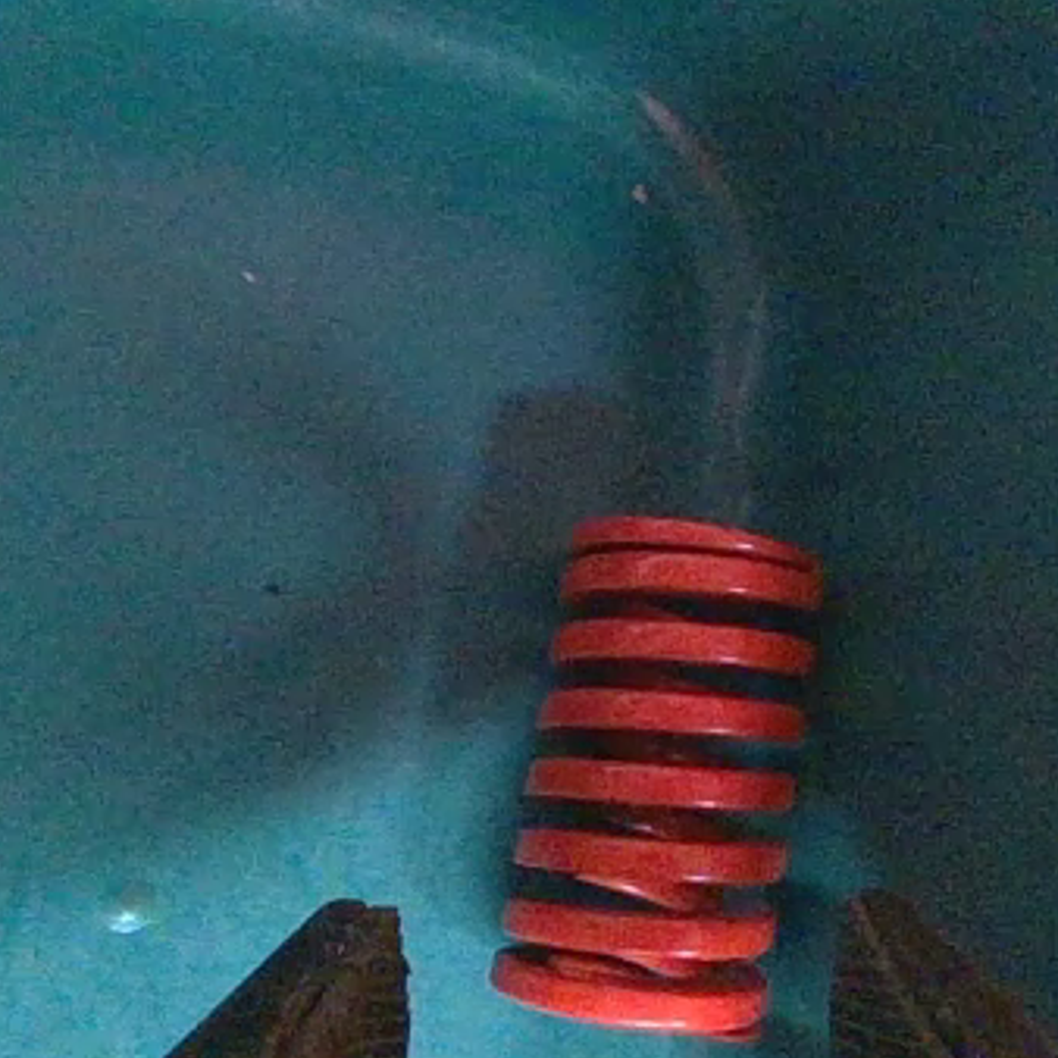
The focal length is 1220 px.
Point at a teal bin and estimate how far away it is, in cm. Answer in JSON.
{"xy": [201, 214], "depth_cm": 14.2}
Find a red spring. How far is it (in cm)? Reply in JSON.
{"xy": [680, 649], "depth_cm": 12.5}
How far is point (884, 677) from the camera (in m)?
0.129
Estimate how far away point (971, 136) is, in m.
0.123
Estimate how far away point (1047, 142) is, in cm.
11.3
